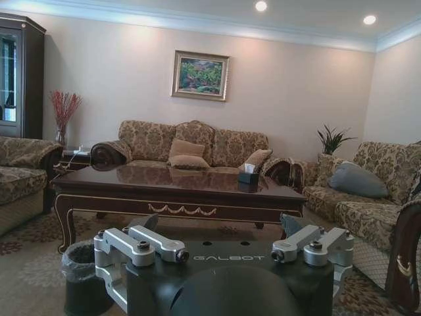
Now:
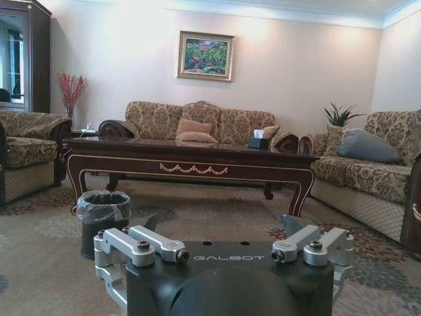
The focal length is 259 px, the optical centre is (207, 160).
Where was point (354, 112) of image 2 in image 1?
[347, 135]
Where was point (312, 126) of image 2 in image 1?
[305, 146]
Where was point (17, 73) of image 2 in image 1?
[11, 91]
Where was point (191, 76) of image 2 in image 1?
[185, 95]
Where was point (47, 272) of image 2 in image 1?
out of view
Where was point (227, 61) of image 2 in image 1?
[221, 81]
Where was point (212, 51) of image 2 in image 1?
[207, 70]
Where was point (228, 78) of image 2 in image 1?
[223, 98]
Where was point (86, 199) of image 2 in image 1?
[71, 253]
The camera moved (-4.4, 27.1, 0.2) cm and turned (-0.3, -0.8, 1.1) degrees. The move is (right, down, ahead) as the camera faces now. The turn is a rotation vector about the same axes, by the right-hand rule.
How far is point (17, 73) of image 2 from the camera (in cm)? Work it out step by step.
In image 1: (11, 91)
Lens distortion: small
Without the rotation = (11, 91) rotated by (0.3, 0.8, -1.1) degrees = (15, 94)
Parallax in y = 94 - 73 = 21 px
Pixels from centre = 94 - 160 = -66 px
Depth = (focal length * move down - pixels from centre * move ahead) / parallax = (259 * 27.1 - (-66) * 0.2) / 21 = (7018.9 - (-13.2)) / 21 = 7032.1 / 21 = 334.9 cm
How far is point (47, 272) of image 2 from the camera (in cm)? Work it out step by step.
In image 1: out of view, so can't triangulate
Estimated depth ≈ 106.8 cm
